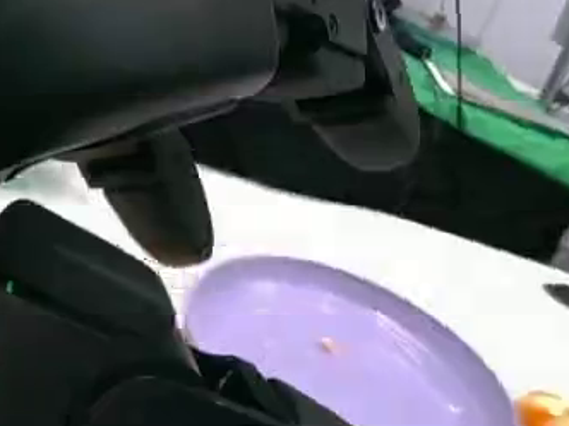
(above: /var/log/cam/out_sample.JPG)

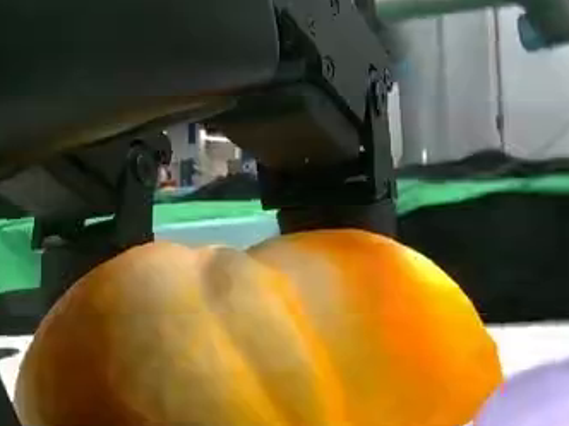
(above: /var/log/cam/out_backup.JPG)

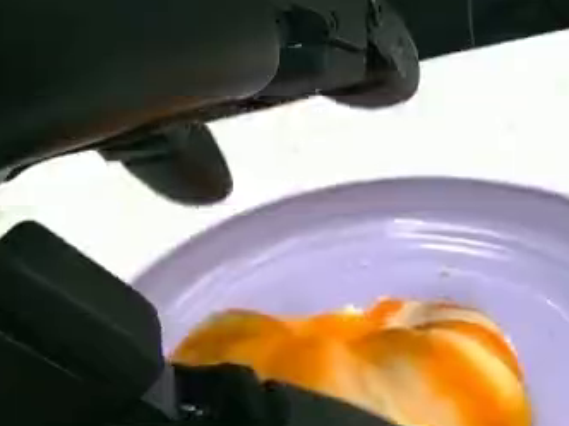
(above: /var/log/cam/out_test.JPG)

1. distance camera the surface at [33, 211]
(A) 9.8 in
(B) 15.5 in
B
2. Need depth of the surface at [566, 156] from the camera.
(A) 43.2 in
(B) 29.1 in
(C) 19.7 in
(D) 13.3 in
D
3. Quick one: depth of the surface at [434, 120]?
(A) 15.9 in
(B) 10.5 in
A
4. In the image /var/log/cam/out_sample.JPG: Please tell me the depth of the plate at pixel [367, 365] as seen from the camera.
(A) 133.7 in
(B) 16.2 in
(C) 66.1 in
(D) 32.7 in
B
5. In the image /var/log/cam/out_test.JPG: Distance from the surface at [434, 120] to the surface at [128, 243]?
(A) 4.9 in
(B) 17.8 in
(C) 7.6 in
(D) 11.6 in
C
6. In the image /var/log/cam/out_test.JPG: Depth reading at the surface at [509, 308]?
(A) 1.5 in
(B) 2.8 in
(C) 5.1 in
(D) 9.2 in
D
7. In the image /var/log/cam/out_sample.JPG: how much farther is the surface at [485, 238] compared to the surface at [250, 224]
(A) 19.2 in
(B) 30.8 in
A
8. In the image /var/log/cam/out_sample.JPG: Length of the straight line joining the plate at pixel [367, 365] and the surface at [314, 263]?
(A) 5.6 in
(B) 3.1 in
B
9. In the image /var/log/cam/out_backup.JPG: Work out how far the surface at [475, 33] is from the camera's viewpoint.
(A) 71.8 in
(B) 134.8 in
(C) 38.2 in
A
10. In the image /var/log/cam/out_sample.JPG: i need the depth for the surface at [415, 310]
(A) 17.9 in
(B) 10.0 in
A
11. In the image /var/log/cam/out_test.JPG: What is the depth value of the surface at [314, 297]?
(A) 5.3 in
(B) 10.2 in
B
